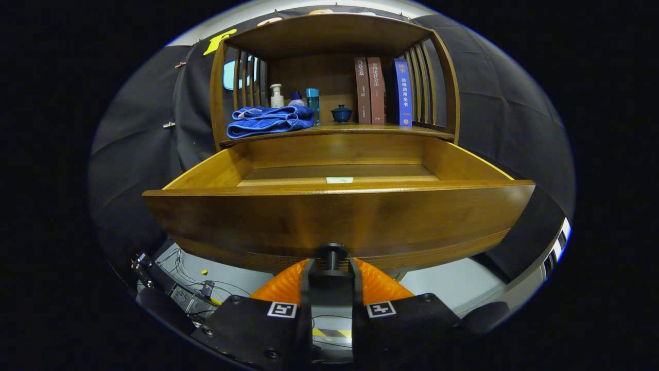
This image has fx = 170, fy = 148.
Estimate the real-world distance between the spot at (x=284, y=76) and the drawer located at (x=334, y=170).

Approximately 51 cm.

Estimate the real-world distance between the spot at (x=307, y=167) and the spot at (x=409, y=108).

Approximately 36 cm.

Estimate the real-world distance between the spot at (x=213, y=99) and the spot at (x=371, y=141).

Approximately 40 cm.

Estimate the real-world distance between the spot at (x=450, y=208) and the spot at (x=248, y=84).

Approximately 62 cm.

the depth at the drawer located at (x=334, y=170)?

It's about 40 cm away.

